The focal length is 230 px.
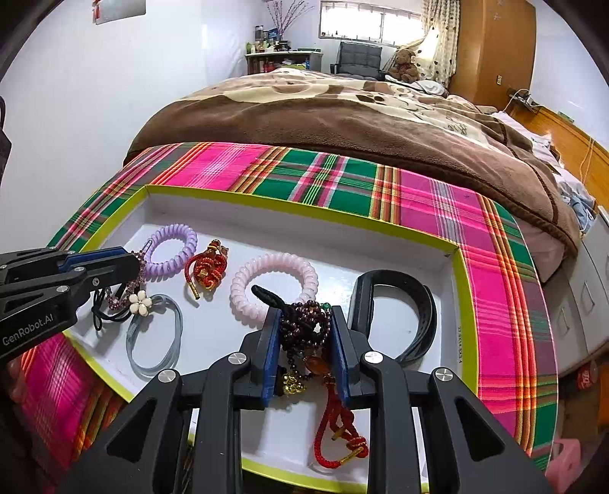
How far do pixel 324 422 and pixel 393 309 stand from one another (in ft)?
0.27

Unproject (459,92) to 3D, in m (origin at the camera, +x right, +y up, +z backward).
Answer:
(1.522, 1.588, -1.469)

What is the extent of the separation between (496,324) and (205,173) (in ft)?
1.10

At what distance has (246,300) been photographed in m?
0.14

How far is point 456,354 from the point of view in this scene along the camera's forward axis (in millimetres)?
105

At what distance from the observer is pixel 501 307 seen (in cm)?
13.9

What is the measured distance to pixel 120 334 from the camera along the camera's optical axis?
12.0 cm

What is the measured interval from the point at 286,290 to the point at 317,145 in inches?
19.26

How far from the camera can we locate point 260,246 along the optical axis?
176 mm

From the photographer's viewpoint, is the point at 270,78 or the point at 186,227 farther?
the point at 270,78

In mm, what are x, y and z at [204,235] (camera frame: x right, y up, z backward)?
(-82, 17, -184)

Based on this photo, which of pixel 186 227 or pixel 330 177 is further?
pixel 330 177

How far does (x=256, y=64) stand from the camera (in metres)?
1.92

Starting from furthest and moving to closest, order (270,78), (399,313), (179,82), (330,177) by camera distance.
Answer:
(179,82) → (270,78) → (330,177) → (399,313)

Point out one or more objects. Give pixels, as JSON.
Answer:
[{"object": "red knotted cord", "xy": [207, 266]}, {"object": "dark bead bracelet", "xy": [304, 331]}, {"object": "purple coil hair tie", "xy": [179, 232]}]

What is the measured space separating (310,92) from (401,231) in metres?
0.84

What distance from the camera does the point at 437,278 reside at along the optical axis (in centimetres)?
15.1

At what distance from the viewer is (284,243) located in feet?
0.57
